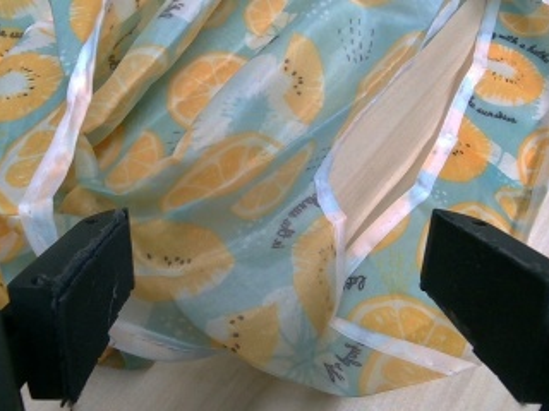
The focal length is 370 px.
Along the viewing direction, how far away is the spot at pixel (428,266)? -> 98 mm
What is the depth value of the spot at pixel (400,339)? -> 136 mm
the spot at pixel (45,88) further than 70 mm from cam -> yes
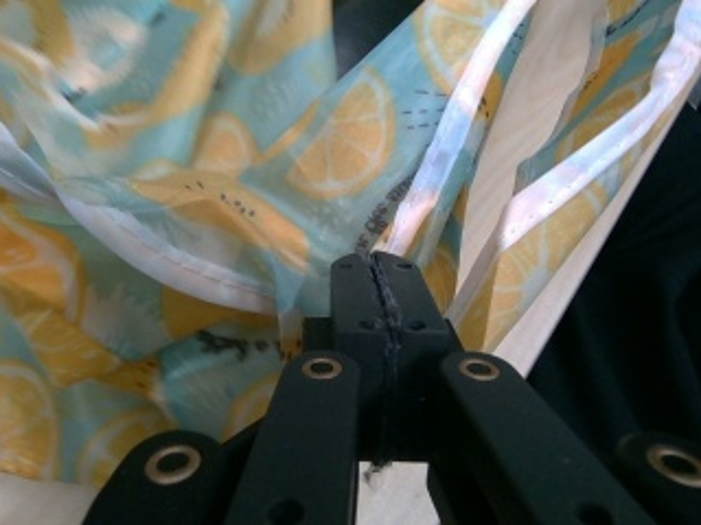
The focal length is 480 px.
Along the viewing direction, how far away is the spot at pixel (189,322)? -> 130 mm
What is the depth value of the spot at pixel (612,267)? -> 304 mm
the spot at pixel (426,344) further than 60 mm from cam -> yes
